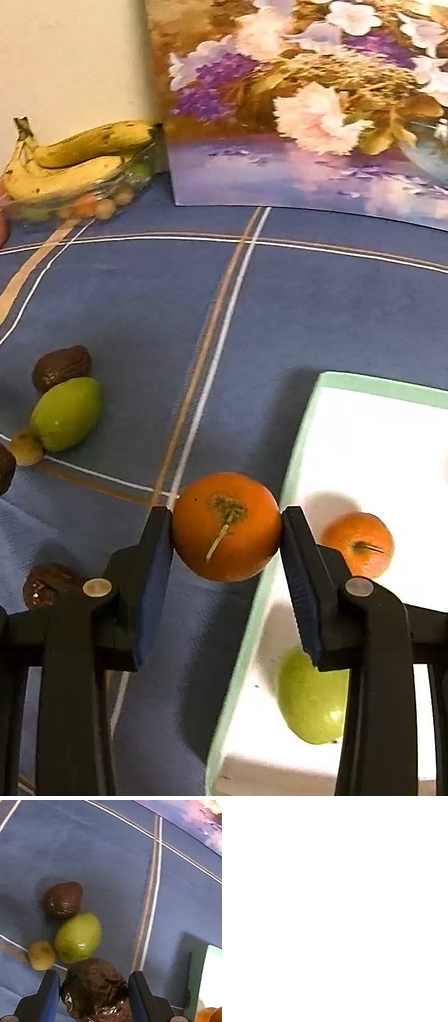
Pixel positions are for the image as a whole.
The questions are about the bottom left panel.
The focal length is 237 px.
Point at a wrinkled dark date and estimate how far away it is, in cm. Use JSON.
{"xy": [97, 994], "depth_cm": 11.0}
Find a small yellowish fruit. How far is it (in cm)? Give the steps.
Position in the image: (41, 955)
Endpoints: (28, 961), (54, 951)
Span in the image = √((54 - 28)² + (961 - 951)²) = 28 px
Physical span ≈ 2.4 cm
Distance from the camera = focal length · physical span / span in the image = 237 · 2.4 / 28 = 20.3 cm
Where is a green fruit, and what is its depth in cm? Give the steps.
Position in the image: (79, 937)
Endpoints: (56, 951), (100, 925)
Span in the image = √((100 - 56)² + (951 - 925)²) = 51 px
Physical span ≈ 4.5 cm
Distance from the camera = focal length · physical span / span in the image = 237 · 4.5 / 51 = 20.9 cm
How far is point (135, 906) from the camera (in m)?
0.27
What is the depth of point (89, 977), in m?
0.11
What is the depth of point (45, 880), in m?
0.23
